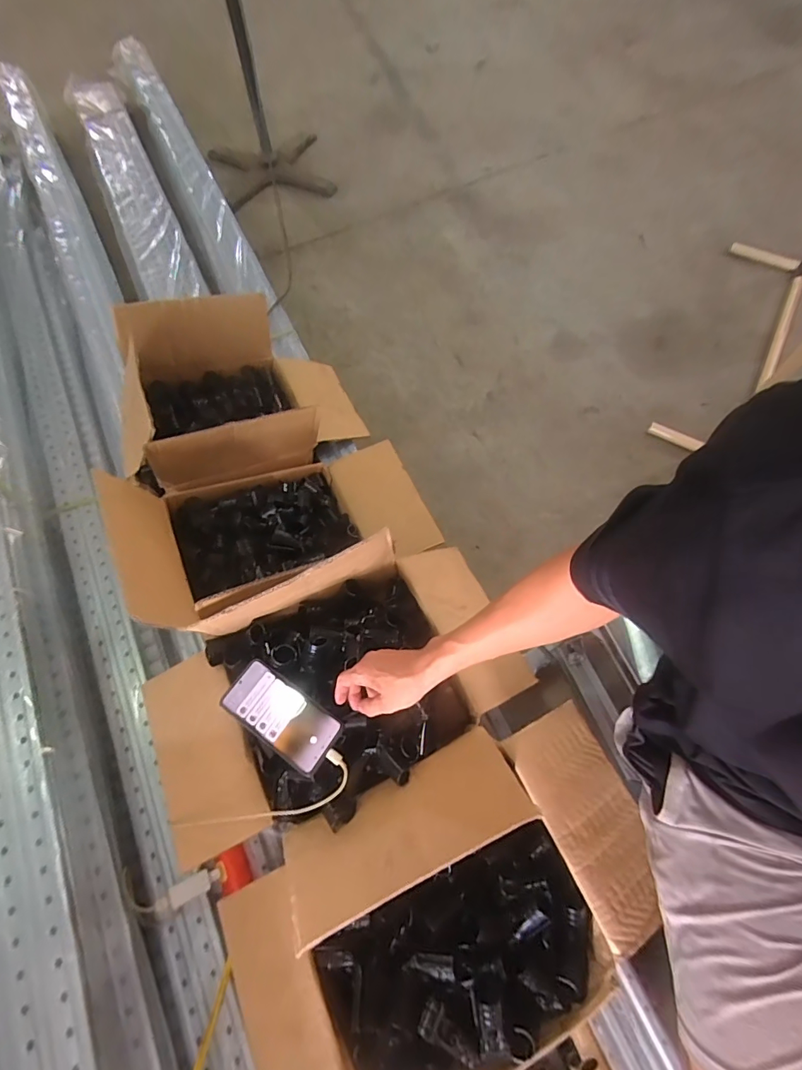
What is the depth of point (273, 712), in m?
0.614
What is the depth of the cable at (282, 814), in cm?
60.1
